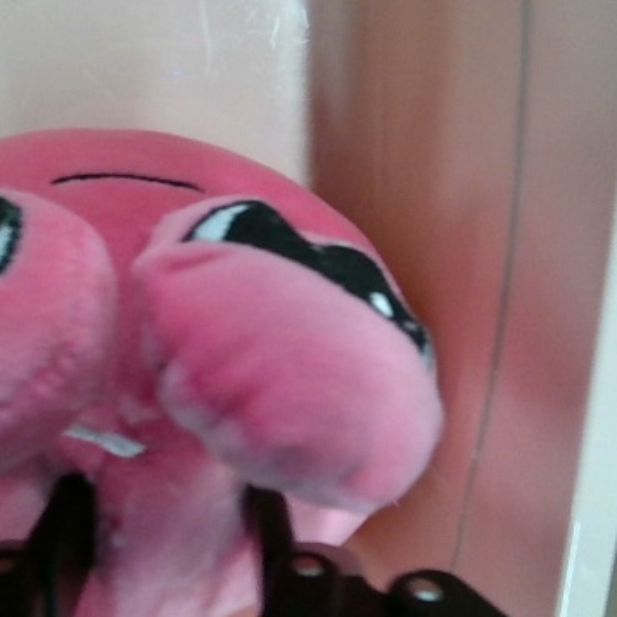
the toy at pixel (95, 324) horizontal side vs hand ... left
